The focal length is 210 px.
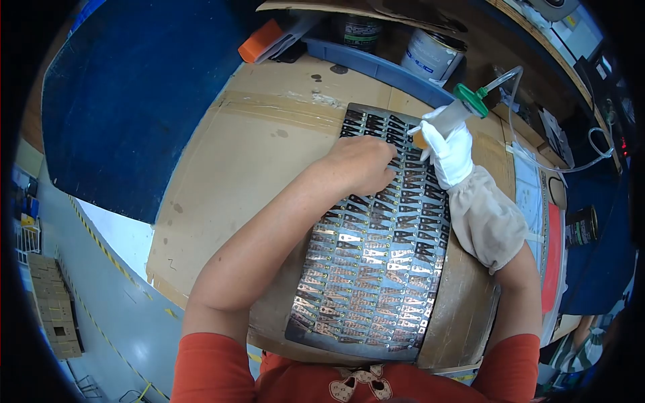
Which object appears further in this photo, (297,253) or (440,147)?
(297,253)

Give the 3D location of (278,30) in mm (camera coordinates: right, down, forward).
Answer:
(-141, -465, 424)

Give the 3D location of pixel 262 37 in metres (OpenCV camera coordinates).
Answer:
(-0.168, -0.403, 0.385)

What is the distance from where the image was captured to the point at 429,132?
0.738 feet

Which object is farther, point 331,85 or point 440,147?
point 331,85

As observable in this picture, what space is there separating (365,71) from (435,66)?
159mm

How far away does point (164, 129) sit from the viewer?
26.5cm

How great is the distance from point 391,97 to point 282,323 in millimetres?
460

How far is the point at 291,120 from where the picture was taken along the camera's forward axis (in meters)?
0.349

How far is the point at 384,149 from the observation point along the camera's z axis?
227 mm

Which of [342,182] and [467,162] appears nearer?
[342,182]

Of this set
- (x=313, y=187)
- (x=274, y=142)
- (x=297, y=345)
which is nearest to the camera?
(x=313, y=187)

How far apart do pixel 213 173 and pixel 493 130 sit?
65.8cm

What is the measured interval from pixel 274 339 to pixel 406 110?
18.74 inches

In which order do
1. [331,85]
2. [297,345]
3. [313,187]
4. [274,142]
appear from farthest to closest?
[331,85], [274,142], [297,345], [313,187]

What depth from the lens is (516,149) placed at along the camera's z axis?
0.293 m

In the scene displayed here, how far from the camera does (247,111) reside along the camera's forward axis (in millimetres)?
355

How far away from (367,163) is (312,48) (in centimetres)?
36.6

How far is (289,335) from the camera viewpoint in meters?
0.238

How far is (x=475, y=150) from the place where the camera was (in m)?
0.303

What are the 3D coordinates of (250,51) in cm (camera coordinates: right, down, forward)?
(-18.7, -34.5, 37.1)

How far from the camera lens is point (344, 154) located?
0.692 ft

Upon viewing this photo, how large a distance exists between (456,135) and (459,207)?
0.094 m
